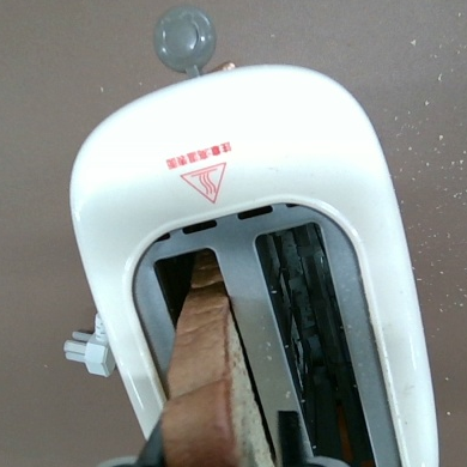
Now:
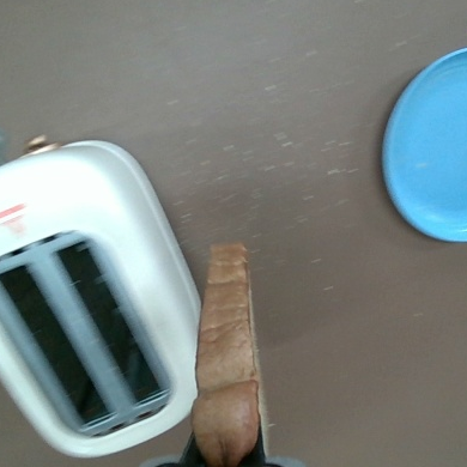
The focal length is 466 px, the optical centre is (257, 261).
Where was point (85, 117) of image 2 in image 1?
[287, 54]
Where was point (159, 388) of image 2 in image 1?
out of view
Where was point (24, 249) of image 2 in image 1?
[212, 224]
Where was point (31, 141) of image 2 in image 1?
hidden
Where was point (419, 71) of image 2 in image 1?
out of view
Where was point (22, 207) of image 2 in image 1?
[225, 150]
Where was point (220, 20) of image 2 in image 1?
out of view
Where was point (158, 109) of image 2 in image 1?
[390, 51]
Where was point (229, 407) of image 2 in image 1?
moved
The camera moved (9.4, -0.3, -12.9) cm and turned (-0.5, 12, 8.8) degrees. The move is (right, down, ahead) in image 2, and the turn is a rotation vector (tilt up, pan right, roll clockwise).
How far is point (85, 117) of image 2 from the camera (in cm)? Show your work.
In image 1: (287, 54)
Lens distortion: small
Without the rotation = (287, 54) rotated by (0.5, -12, -8.8) degrees = (156, 51)
Disparity in x = 156 − 85 = 71 px
Pixels from centre = 156 − 257 = -101 px
Depth = (focal length × move right − pixels from centre × move ahead) / disparity = (466 × 9.4 − (-101) × (-12.9)) / 71 = (4380.4 − 1302.9) / 71 = 3077.5 / 71 = 43.3 cm
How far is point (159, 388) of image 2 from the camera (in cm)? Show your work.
In image 1: out of view, so can't triangulate
Estimated depth ≈ 34.3 cm
